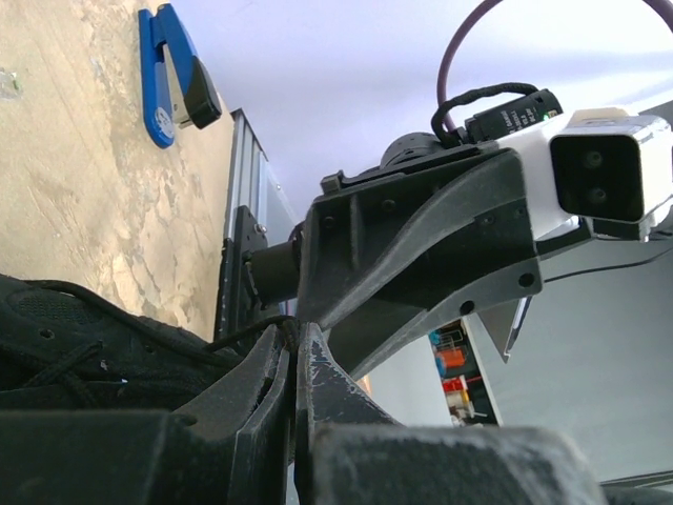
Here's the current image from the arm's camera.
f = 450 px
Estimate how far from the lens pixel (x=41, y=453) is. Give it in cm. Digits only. 3.1
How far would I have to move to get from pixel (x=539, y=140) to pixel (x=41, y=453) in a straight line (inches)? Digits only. 9.1
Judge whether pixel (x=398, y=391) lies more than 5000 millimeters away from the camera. no
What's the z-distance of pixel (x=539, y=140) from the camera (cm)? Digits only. 21.8
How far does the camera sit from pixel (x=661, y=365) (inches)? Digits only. 99.1
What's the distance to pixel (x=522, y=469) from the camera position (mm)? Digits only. 31
